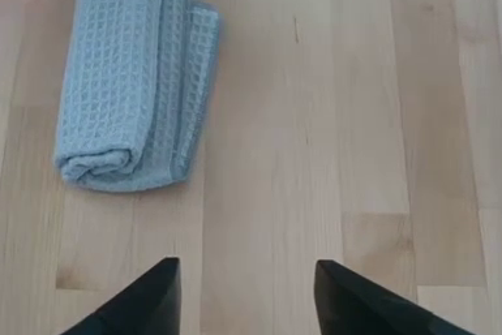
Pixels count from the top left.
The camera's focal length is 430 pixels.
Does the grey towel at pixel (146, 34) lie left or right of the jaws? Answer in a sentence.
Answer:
Relative to my fingers, the grey towel at pixel (146, 34) is on my left.
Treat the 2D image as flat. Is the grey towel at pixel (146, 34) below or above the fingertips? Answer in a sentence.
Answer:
In the 2D image, the grey towel at pixel (146, 34) is above the fingertips.
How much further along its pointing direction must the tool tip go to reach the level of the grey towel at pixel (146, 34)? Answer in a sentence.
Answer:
To be level with the grey towel at pixel (146, 34), the gripper must still advance 8.0 inches.
